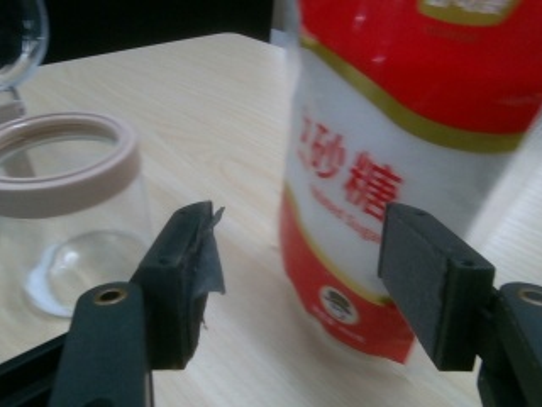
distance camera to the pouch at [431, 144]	11.9 cm
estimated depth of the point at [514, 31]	9.7 cm
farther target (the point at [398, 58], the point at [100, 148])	the point at [100, 148]
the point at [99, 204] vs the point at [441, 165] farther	the point at [99, 204]
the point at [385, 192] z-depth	13.6 cm
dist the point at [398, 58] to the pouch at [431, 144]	2.9 cm
